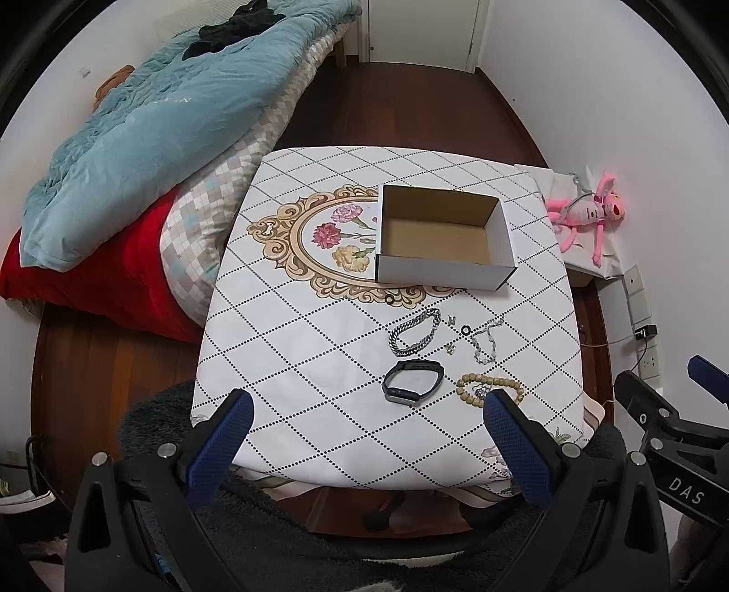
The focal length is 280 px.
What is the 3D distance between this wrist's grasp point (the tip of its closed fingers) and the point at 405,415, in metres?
0.22

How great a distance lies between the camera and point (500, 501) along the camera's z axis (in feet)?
1.08

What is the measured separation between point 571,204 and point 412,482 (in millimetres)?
933

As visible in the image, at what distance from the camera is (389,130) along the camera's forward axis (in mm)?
1179

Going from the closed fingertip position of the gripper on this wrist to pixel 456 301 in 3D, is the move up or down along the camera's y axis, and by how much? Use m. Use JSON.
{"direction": "up", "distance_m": 0.046}

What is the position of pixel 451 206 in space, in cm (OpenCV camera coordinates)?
(12.7, -15.4, 38.4)

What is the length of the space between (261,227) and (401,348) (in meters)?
0.29

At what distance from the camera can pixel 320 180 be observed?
1.499ft

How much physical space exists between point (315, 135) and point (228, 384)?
4.138ft

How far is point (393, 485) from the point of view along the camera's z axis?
0.29 m

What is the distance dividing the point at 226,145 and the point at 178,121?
130 millimetres

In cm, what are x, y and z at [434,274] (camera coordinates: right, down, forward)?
(8.7, -4.5, 34.8)

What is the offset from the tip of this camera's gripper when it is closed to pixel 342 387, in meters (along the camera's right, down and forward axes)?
(-0.029, 0.061, 0.203)

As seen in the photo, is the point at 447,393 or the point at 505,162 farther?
the point at 505,162

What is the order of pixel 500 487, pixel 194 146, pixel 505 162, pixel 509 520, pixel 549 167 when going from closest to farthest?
1. pixel 509 520
2. pixel 500 487
3. pixel 194 146
4. pixel 549 167
5. pixel 505 162

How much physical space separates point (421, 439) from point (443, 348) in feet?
0.39

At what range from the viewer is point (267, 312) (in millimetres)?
369

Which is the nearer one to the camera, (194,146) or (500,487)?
(500,487)

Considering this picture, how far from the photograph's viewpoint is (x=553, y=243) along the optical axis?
0.41 m

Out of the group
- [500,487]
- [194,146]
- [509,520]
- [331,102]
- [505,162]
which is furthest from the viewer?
[331,102]

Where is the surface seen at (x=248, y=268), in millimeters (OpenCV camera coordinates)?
(-178, -62, 394)

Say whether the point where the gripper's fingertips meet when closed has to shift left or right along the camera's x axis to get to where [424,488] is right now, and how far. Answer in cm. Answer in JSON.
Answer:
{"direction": "right", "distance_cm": 7.3}

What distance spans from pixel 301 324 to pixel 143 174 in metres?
0.39

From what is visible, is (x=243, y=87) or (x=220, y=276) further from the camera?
(x=243, y=87)

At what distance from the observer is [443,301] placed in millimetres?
374

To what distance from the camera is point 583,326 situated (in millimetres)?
803

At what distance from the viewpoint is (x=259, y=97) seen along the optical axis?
1.498 feet
